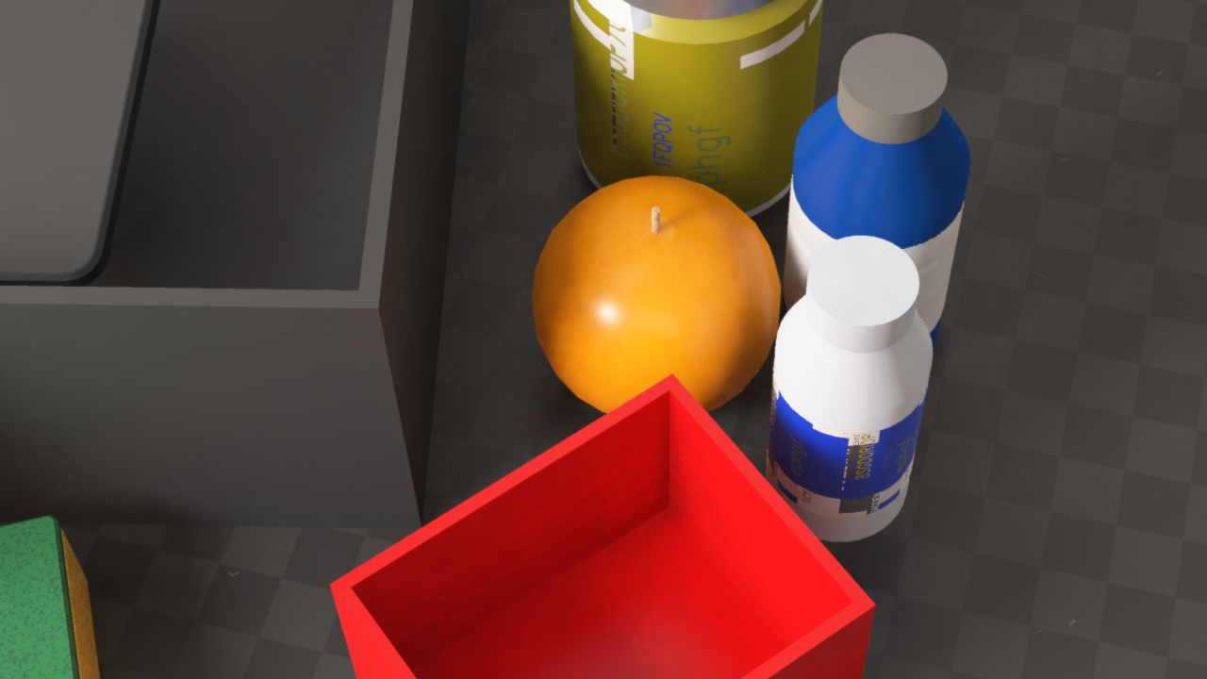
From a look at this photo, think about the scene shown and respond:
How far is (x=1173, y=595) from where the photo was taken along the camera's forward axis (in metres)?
0.631

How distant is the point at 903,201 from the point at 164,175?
26.9 centimetres

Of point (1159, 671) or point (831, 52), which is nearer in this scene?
point (1159, 671)

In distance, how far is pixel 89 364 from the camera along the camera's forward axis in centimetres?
57.8

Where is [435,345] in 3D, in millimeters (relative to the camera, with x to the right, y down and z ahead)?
(-54, 2, 678)

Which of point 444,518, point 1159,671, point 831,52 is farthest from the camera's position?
point 831,52

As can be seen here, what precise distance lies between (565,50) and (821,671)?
28.3cm

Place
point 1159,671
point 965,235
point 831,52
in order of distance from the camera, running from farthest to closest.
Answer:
1. point 831,52
2. point 965,235
3. point 1159,671

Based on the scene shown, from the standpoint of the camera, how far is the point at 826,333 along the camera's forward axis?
0.569 meters

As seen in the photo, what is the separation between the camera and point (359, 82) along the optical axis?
0.748 meters

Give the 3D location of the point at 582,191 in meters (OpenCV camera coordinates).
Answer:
(-0.007, -0.051, 0.722)

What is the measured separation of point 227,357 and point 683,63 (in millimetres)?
168

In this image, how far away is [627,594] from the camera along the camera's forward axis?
63.2cm

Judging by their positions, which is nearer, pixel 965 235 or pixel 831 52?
pixel 965 235

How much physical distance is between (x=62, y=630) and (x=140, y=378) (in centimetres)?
7.5

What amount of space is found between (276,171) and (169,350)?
16.8 cm

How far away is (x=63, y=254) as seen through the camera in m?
0.634

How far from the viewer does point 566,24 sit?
0.766m

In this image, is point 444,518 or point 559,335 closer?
point 444,518

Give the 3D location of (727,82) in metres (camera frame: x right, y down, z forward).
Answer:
(0.038, -0.079, 0.645)

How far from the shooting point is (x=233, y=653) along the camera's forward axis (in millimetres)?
628

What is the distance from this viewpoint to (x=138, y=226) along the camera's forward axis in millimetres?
715

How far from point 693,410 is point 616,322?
44 millimetres
